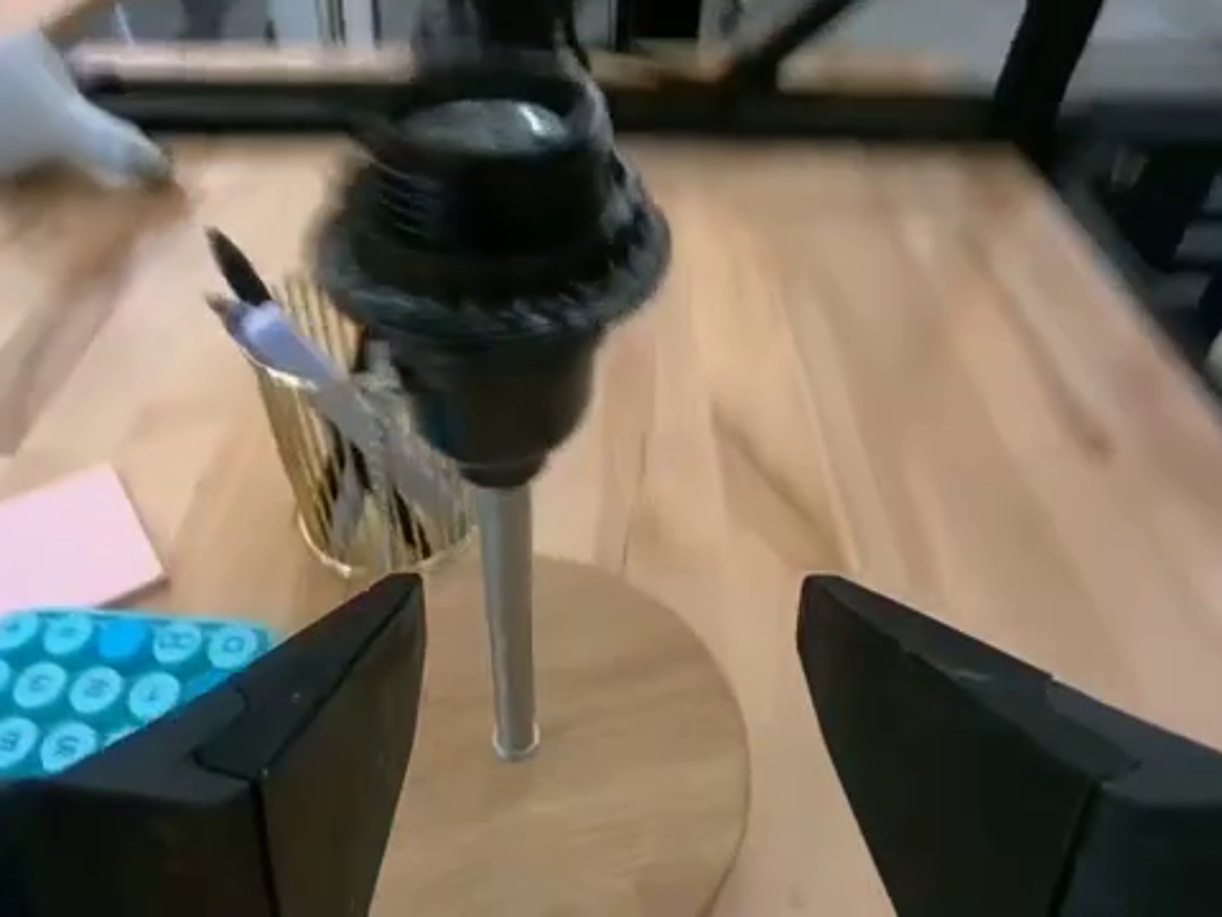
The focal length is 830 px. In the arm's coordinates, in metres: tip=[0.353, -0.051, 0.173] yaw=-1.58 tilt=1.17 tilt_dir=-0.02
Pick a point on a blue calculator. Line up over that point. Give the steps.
Blue calculator: pixel (77, 673)
Going straight down, the gripper lands: below the picture
Error right in the picture ≈ -0.162 m
Error up in the picture ≈ 0.084 m
Picture right, in the arm's axes = (cos(yaw), sin(yaw)) = (cos(-1.58), sin(-1.58)) = (-0.009, -1.000)
Picture up, in the arm's axes = (-sin(yaw), cos(yaw)) = (1.000, -0.009)
Move = error right × picture right + error up × picture up = -0.162 × (-0.009, -1.000) + 0.084 × (1.000, -0.009) = (0.085, 0.161) m
Goal = tip + move = (0.353, -0.051) + (0.085, 0.161) = (0.438, 0.110) m
Length of the move = √(0.085² + 0.161²) = 0.182 m
Lined up already (within 0.02 m)? 0.182 ≥ 0.02, so no
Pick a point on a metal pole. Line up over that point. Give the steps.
Metal pole: pixel (500, 505)
Going straight down, the gripper lands: below the picture
Error right in the picture ≈ -0.017 m
Error up in the picture ≈ 0.043 m
Picture right, in the arm's axes = (cos(yaw), sin(yaw)) = (cos(-1.58), sin(-1.58)) = (-0.009, -1.000)
Picture up, in the arm's axes = (-sin(yaw), cos(yaw)) = (1.000, -0.009)
Move = error right × picture right + error up × picture up = -0.017 × (-0.009, -1.000) + 0.043 × (1.000, -0.009) = (0.043, 0.017) m
Goal = tip + move = (0.353, -0.051) + (0.043, 0.017) = (0.396, -0.034) m
Length of the move = √(0.043² + 0.017²) = 0.046 m
Lined up already (within 0.02 m)? 0.046 ≥ 0.02, so no
